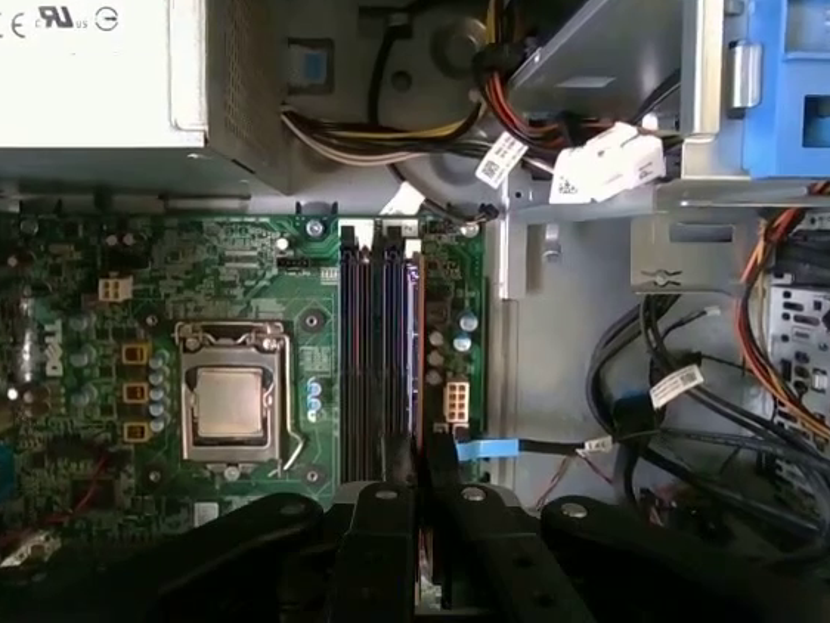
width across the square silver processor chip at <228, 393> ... 32 millimetres
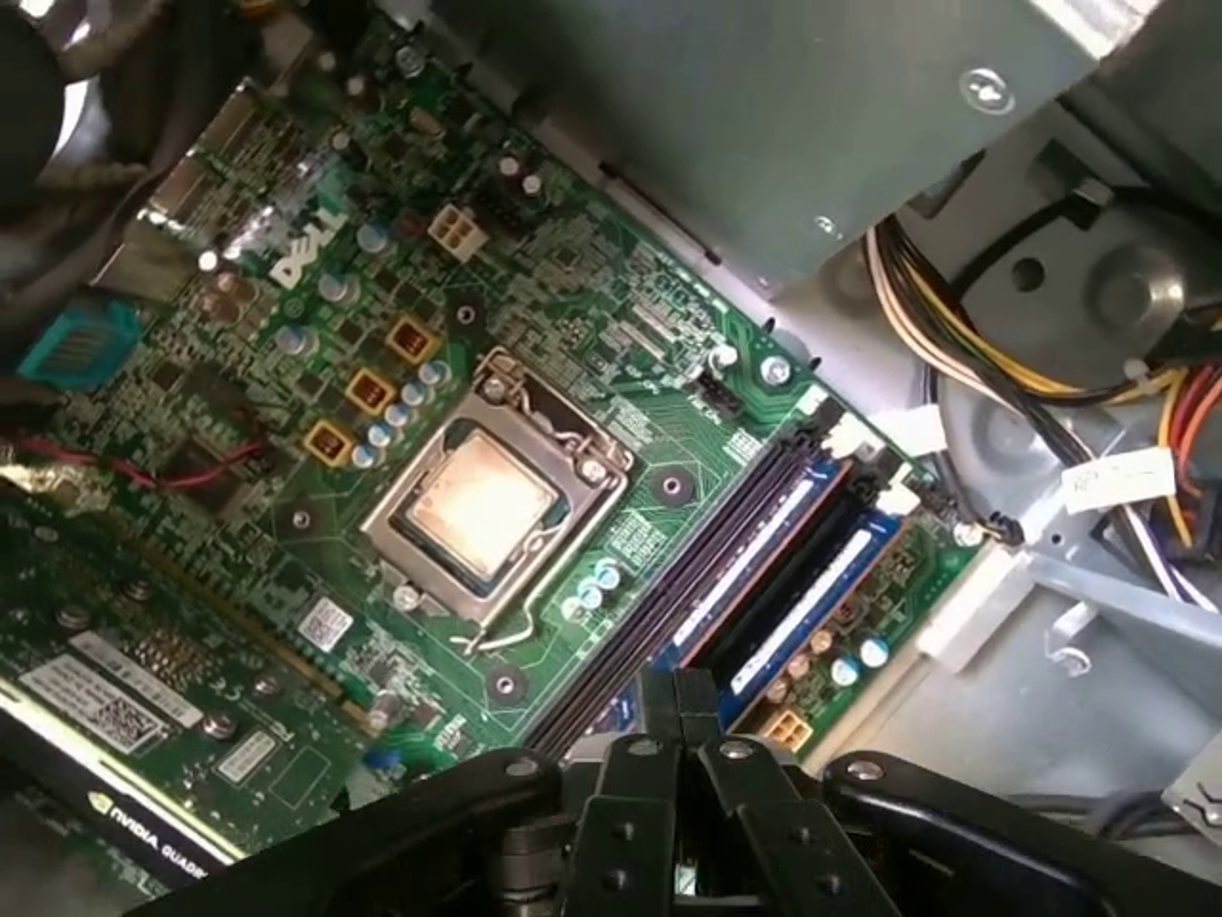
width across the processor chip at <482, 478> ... 31 millimetres
